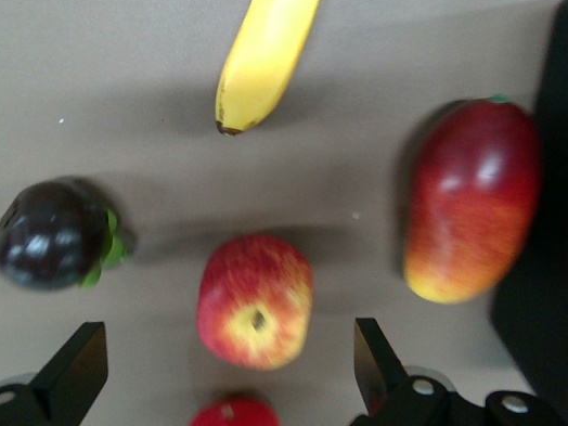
Input: what vertical direction in the picture gets the gripper closer to the banana seen at (261, 62), down or up?
Output: up
Input: Which horizontal direction in the frame should the gripper slide to get away from the banana seen at (261, 62)?
Output: left
Input: Does a forward move of 3.1cm leave the gripper's fingertips short of the apple seen at (257, 284)? (yes/no)
Output: yes
